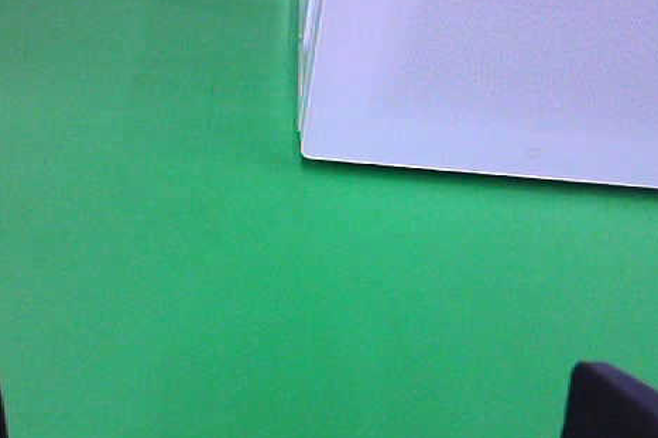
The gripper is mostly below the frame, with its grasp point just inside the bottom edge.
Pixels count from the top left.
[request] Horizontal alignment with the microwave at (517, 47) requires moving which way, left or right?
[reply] Right, judging by the image.
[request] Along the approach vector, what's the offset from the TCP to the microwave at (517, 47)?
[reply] Around 349mm to go.
